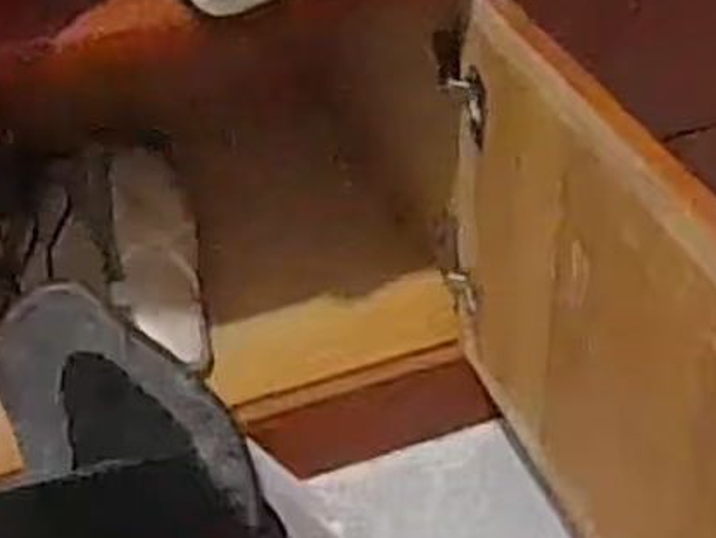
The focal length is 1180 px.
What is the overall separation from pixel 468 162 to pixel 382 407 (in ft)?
0.945

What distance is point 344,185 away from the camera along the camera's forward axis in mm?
1161

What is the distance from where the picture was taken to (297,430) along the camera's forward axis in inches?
41.27

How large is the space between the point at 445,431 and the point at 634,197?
0.478m

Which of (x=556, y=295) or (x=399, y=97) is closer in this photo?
(x=556, y=295)

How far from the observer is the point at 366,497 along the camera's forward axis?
3.355ft

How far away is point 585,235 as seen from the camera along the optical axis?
0.711 meters

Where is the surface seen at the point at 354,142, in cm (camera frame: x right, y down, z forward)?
(-0.3, -12.4, 114.4)

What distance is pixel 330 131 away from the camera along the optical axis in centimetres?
114.3

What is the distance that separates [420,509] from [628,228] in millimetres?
454

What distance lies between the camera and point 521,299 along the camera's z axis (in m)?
0.847

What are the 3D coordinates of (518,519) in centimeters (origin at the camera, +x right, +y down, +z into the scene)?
(13.5, 21.2, 101.6)

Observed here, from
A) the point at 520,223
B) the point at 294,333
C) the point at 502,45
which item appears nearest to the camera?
the point at 502,45

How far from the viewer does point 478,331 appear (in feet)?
3.139

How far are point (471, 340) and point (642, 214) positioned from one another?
0.365 meters

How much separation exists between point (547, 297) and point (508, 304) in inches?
3.10

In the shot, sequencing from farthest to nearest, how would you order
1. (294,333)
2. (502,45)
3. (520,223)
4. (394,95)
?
(394,95) → (294,333) → (520,223) → (502,45)

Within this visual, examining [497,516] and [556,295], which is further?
[497,516]

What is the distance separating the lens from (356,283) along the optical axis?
46.97 inches

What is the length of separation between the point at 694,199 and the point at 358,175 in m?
0.592

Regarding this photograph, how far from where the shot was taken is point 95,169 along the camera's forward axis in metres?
1.001

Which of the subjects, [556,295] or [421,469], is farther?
[421,469]

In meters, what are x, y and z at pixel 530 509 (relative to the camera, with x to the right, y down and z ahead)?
(0.146, 0.204, 1.019)
